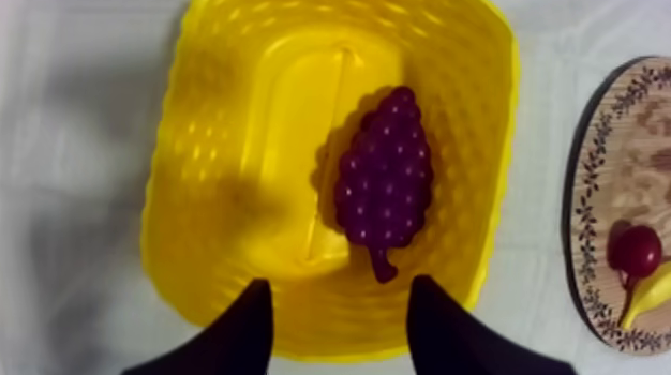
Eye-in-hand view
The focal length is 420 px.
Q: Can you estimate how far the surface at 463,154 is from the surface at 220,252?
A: Close to 0.175 meters.
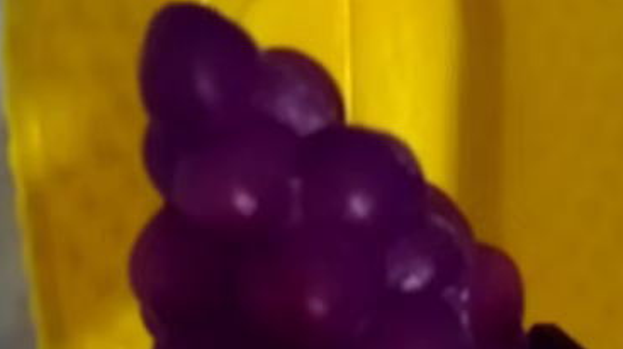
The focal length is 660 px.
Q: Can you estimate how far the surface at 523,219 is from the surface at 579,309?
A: Close to 0.050 meters.
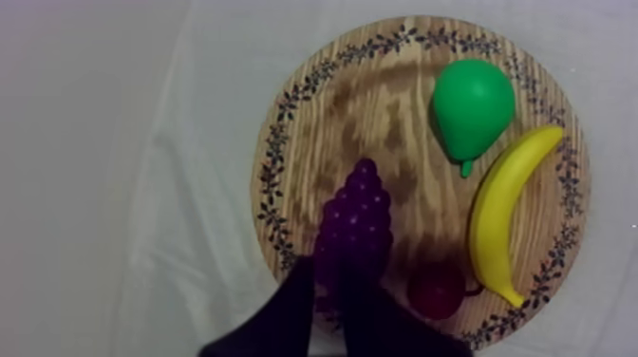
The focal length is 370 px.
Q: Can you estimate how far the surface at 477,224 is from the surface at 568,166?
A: Close to 0.106 meters.
